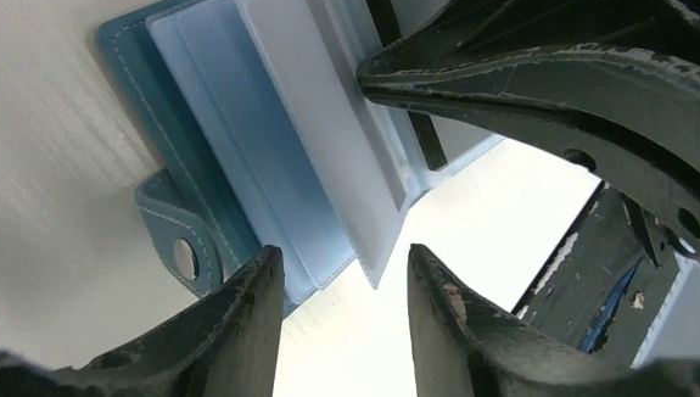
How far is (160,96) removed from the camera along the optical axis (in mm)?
142

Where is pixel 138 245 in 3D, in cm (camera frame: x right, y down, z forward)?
(-5.9, 1.3, 14.7)

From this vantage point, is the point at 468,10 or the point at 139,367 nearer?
the point at 139,367

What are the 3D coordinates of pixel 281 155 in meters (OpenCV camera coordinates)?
(-0.021, -0.013, 0.162)

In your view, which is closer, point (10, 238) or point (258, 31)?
point (10, 238)

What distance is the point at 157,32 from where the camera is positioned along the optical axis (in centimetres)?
13.5

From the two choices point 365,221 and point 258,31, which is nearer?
point 258,31

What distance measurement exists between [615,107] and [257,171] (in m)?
0.10

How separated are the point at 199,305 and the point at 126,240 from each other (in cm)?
5.6

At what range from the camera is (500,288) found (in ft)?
0.82

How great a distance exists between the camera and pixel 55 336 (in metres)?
0.14

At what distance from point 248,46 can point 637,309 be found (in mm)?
297

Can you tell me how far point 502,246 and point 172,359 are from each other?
0.656 ft

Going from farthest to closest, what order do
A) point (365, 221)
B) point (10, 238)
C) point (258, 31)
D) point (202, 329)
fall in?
point (365, 221)
point (258, 31)
point (10, 238)
point (202, 329)

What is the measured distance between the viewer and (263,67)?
6.07 inches

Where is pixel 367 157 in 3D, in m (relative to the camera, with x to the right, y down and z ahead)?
(0.006, -0.014, 0.181)

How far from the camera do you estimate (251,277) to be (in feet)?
0.38

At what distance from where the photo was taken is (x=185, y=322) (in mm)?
91

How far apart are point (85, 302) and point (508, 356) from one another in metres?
0.11

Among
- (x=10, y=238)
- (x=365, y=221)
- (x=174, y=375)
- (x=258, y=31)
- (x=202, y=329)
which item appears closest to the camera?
(x=174, y=375)

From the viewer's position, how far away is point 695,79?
9.3cm

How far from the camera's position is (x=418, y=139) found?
0.20m

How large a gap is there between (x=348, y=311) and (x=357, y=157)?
58 millimetres
